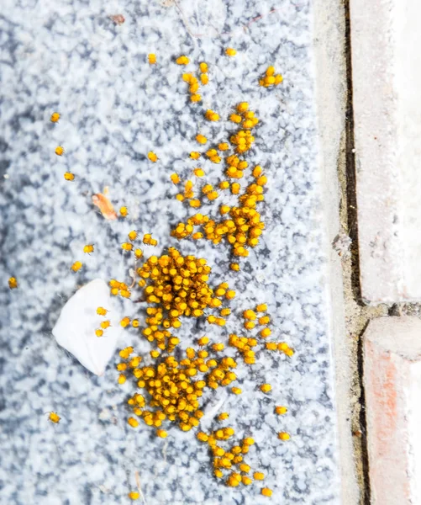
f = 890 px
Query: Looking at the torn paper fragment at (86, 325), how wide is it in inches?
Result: 0.5 inches
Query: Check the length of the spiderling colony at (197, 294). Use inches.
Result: 3.5 inches
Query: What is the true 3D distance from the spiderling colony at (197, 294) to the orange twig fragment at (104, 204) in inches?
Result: 1.0 inches
